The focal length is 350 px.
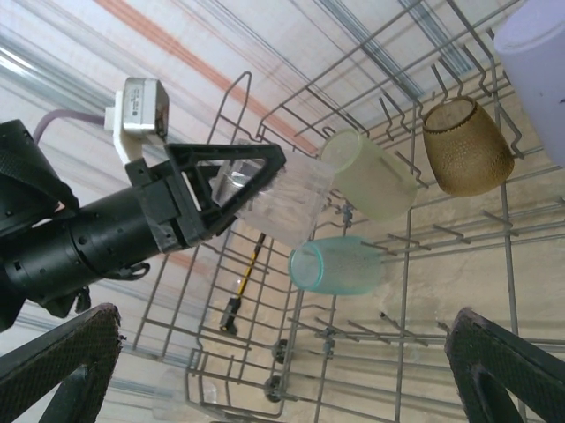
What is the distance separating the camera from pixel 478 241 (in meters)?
0.38

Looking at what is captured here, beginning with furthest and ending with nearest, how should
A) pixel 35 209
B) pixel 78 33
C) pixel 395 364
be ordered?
pixel 78 33 > pixel 395 364 > pixel 35 209

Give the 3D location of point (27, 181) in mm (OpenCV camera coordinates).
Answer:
(-166, -19, 226)

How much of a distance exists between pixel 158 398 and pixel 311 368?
0.45m

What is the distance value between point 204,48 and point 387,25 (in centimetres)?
32.7

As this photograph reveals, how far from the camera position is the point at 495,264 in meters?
0.36

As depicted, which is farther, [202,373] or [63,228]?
[202,373]

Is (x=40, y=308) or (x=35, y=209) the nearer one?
(x=35, y=209)

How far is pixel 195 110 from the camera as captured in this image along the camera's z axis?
782mm

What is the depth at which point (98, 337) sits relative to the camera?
0.09 metres

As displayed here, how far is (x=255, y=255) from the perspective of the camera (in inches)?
29.82

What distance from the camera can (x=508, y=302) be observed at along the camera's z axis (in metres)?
0.33

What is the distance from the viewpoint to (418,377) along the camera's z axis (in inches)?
14.46

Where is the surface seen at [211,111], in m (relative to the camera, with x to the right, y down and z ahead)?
(-0.154, -0.218, 0.772)

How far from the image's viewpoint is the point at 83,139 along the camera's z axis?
2.615ft

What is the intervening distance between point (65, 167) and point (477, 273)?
805 millimetres

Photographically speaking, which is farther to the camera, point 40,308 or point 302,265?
point 40,308

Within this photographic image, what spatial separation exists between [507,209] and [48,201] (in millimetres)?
398

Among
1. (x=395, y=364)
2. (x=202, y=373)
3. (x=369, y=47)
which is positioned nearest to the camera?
(x=395, y=364)

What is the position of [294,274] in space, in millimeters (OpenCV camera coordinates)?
(16, 76, 407)

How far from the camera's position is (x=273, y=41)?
582mm

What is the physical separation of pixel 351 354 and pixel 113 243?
13.01 inches

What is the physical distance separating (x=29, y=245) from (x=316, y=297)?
0.40 meters
